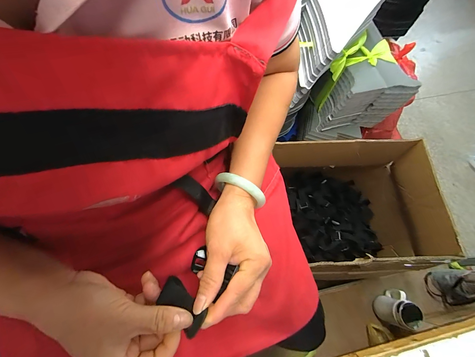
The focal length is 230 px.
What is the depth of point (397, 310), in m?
0.71
